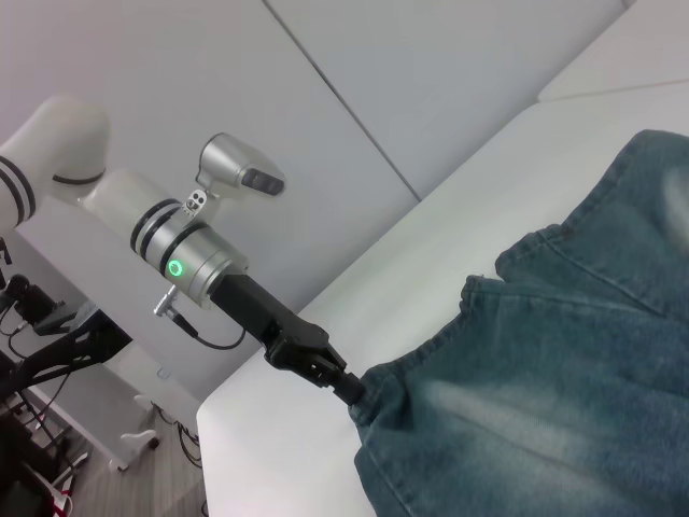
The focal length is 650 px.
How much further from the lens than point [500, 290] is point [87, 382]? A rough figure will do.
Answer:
about 1865 mm
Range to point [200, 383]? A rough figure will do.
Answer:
about 839 mm
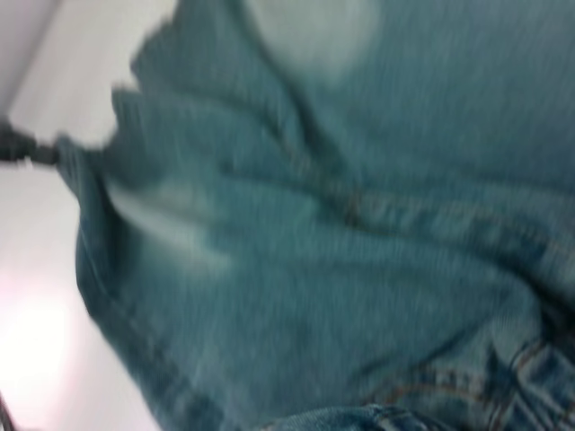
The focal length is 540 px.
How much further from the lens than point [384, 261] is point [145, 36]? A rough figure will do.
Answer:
about 268 mm
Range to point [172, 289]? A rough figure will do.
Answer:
about 401 mm
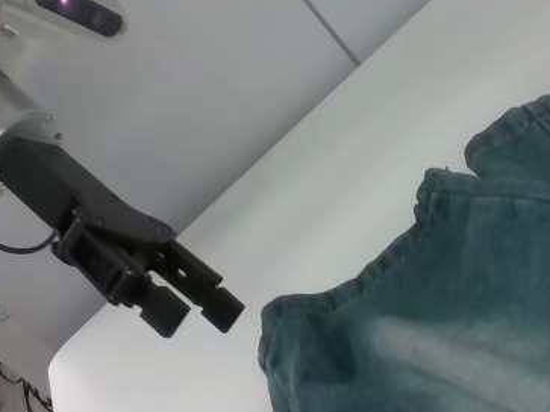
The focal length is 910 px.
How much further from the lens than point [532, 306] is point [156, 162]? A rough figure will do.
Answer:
about 413 mm
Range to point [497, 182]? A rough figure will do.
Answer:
about 499 mm
